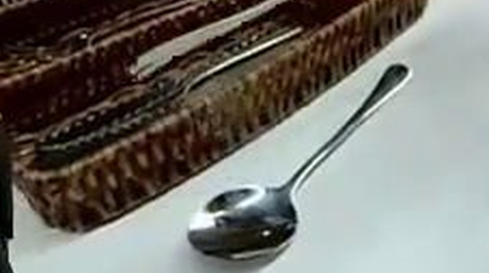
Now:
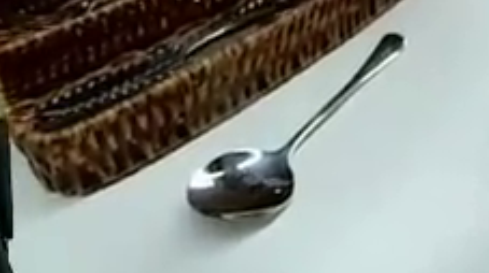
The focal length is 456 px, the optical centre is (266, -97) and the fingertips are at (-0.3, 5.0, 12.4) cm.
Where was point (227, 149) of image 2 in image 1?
[229, 186]
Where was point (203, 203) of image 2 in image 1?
[204, 243]
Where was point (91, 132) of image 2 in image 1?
[89, 170]
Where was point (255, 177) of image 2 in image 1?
[257, 215]
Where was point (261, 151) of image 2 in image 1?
[264, 188]
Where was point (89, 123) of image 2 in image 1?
[87, 162]
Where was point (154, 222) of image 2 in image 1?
[154, 260]
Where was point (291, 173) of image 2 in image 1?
[294, 210]
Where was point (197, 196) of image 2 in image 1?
[198, 236]
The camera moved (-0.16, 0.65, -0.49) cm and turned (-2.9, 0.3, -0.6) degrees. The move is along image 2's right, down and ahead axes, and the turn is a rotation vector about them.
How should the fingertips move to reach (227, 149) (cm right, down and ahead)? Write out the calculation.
Match in image 1: (229, 186)
Lens distortion: too large to triangulate
Depth by eye: about 22.7 cm
Right of the camera: about -2.2 cm
Down from the camera: about 13.8 cm
Offset = (right, down, depth) - fingertips = (-2.2, 13.8, 22.7) - (-0.3, 5.0, 12.4) = (-1.9, 8.8, 10.3) cm
Would closing now pinch that exact spot? no
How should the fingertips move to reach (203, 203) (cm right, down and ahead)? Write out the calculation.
Match in image 1: (204, 243)
Lens distortion: too large to triangulate
Depth by eye: about 17.2 cm
Right of the camera: about -2.8 cm
Down from the camera: about 13.6 cm
Offset = (right, down, depth) - fingertips = (-2.8, 13.6, 17.2) - (-0.3, 5.0, 12.4) = (-2.5, 8.6, 4.8) cm
Would closing now pinch that exact spot? no
